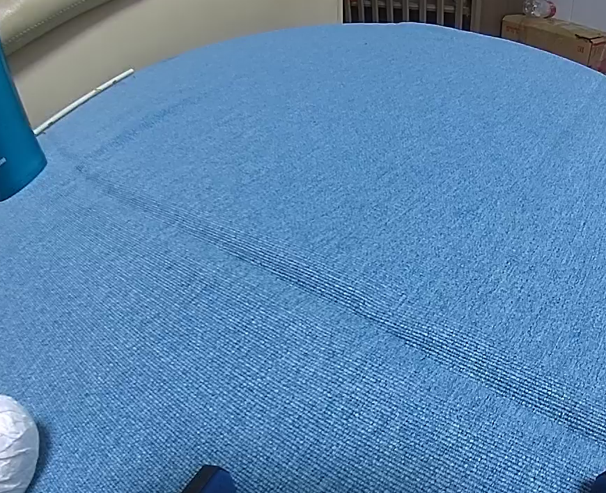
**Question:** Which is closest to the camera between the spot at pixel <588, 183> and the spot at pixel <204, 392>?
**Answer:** the spot at pixel <204, 392>

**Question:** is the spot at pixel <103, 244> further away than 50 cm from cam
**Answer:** no

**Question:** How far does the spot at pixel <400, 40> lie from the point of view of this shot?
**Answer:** 42.9 cm

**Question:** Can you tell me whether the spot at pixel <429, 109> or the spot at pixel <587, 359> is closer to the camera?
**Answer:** the spot at pixel <587, 359>

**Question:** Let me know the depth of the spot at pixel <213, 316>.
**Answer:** 16.1 cm

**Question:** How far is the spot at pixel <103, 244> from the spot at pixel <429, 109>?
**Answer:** 21.4 cm

